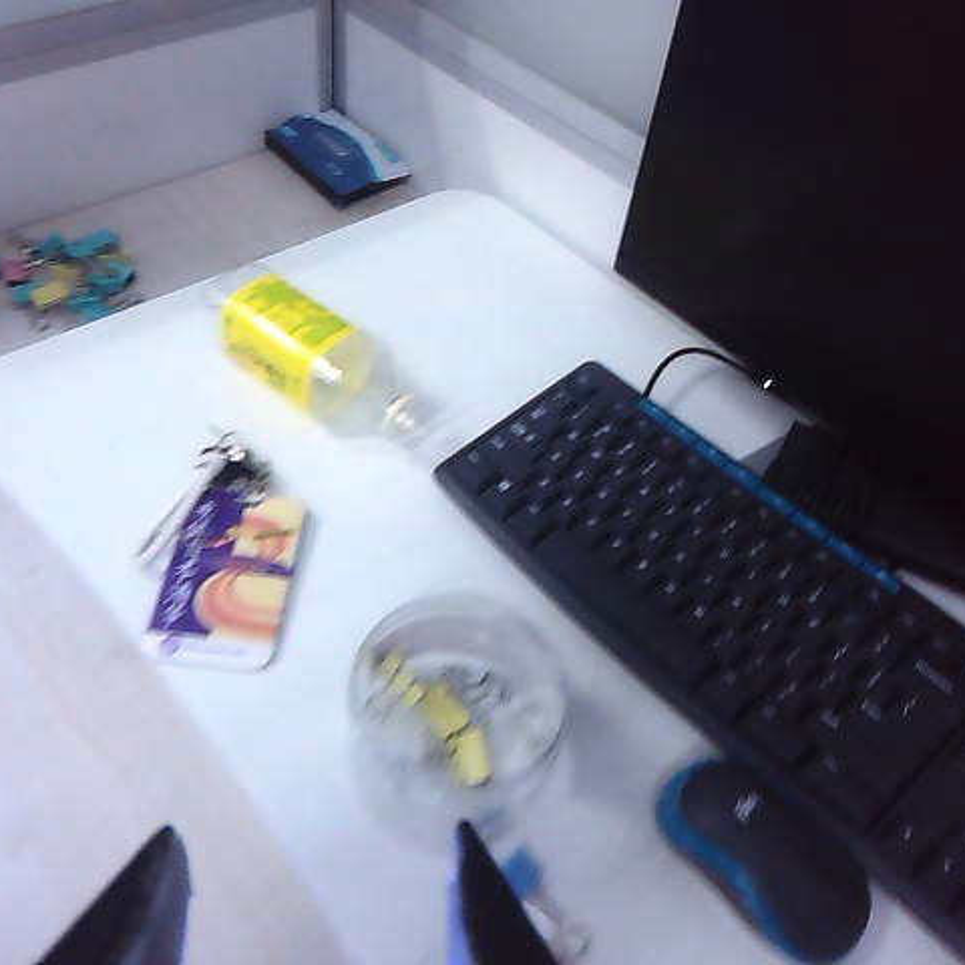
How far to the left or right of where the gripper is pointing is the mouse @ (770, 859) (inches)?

Right by 6.2 in

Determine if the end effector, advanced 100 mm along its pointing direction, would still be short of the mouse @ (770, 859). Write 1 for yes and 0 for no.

1

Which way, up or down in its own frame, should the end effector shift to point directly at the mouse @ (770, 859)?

Down

